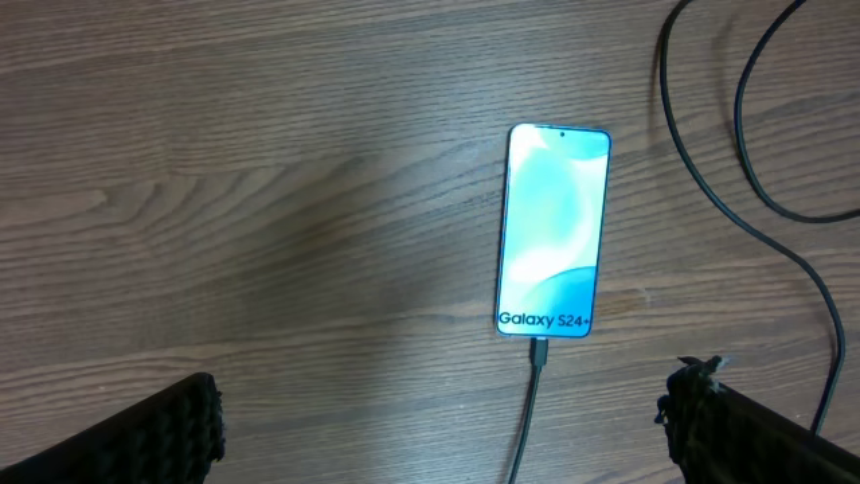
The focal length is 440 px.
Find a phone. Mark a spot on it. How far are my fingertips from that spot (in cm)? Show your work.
Where the fingertips would meet: at (426, 397), depth ~ 9.5 cm
Phone: at (556, 155), depth ~ 31.9 cm
Forward = object depth - fingertip depth = 31.9 - 9.5 = 22.4 cm
Right of the fingertips ~ 9.3 cm
Down from the fingertips ~ -9.8 cm
Straight-line distance = sqrt(forward**2 + right**2 + down**2) = sqrt(22.4**2 + 9.3**2 + (-9.8)**2) = 26.2 cm
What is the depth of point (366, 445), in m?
0.35
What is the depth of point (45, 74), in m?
0.30
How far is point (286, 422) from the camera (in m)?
0.34
